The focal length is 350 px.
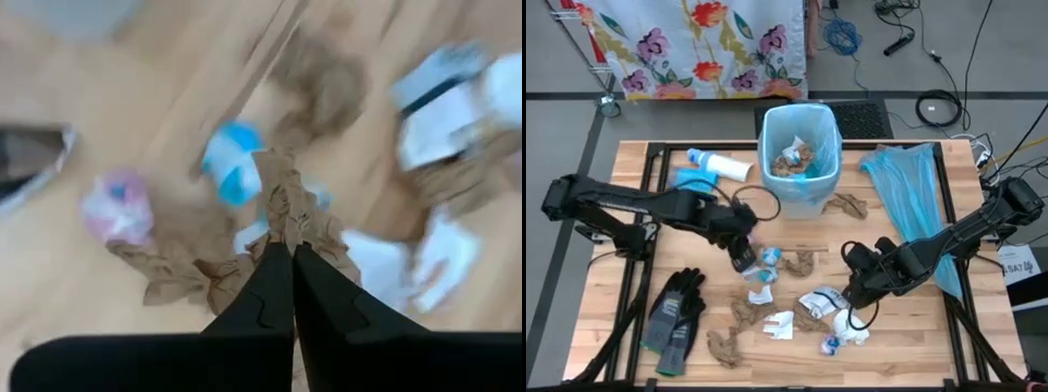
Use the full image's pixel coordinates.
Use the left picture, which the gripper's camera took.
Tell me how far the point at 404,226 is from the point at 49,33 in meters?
0.315

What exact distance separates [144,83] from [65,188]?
94 millimetres

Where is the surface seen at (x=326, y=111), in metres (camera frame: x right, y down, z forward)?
(0.049, -0.064, 0.269)

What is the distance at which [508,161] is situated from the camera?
0.336m

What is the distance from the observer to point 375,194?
0.304 metres

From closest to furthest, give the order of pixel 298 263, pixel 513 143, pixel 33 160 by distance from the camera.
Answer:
pixel 298 263 < pixel 33 160 < pixel 513 143

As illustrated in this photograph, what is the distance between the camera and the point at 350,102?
0.275 meters

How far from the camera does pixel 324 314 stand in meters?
0.066

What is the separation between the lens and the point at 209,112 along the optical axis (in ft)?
0.890

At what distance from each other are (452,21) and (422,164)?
0.490ft

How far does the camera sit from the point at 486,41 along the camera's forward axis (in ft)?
1.116

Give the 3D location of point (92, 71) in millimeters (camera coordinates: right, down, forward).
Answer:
(-121, -89, 252)

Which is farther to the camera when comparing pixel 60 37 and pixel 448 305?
pixel 448 305

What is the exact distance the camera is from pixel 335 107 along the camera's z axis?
271mm

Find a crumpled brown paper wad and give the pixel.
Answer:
[286,207]

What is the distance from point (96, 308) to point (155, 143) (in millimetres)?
125

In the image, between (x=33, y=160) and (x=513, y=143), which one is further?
(x=513, y=143)

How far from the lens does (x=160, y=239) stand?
25.1 cm
